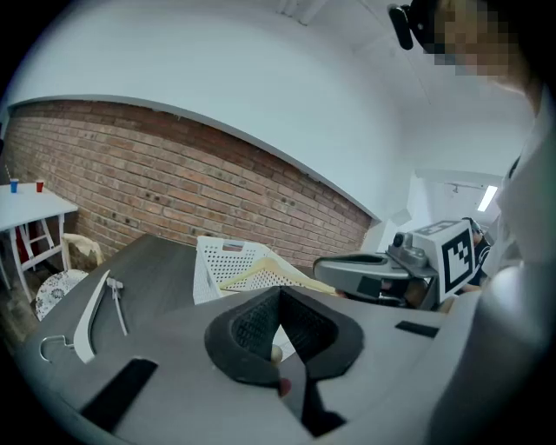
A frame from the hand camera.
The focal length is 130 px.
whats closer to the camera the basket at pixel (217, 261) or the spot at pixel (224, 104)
the basket at pixel (217, 261)
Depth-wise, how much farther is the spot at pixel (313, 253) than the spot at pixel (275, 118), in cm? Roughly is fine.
48 centimetres
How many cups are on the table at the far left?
Two cups
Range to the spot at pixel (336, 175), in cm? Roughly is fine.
84 centimetres
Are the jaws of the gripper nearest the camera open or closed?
The gripper's jaws are open, with a gap between them.
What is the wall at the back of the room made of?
The lower part is brown brick, with a smooth white wall above it.
